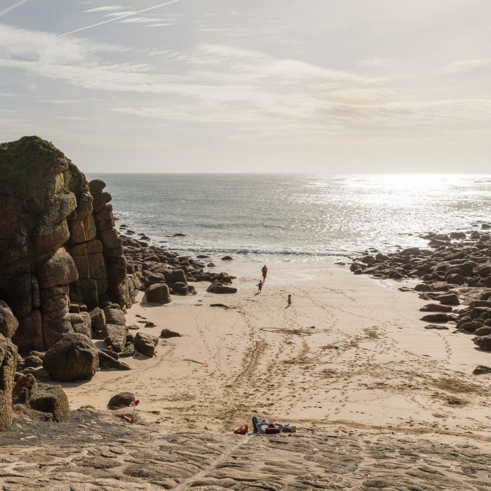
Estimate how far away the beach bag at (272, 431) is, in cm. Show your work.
Opposite edges: (264, 431), (279, 431)
Real size ~ 36.8 cm
Size in pixels = 279 - 264 = 15 px
Focal length ~ 460 px
Distance from the camera = focal length * real size / size in pixels = 460 * 36.8 / 15 = 1128.5 cm
